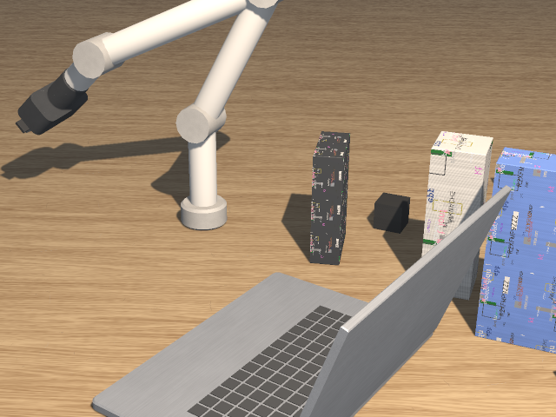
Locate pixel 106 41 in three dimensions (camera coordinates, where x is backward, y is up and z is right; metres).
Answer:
(-1.250, 0.237, -0.243)

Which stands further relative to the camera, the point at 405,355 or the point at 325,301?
the point at 325,301

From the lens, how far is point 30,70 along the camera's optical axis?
2129 mm

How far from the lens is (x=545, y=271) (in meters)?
1.018

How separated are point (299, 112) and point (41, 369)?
0.986 meters

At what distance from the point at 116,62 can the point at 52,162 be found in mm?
397

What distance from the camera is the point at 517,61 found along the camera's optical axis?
2254 mm

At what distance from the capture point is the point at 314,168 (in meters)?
1.193

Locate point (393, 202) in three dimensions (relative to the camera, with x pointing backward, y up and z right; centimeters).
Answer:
(-134.2, 0.9, 17.6)

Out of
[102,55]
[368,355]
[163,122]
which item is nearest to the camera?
[368,355]

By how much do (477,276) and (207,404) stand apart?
468 millimetres

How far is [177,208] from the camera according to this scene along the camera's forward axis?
1.420 metres

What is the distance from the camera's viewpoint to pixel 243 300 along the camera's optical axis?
113.7 cm

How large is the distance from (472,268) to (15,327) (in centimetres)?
58.4

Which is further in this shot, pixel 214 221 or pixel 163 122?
pixel 163 122

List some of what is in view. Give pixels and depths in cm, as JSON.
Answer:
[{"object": "box", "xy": [456, 191], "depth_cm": 111.1}, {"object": "laptop", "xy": [294, 340], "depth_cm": 105.3}, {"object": "block", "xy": [391, 213], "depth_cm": 133.7}]

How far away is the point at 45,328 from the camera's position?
1.092 metres

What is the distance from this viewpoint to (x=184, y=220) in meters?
1.350
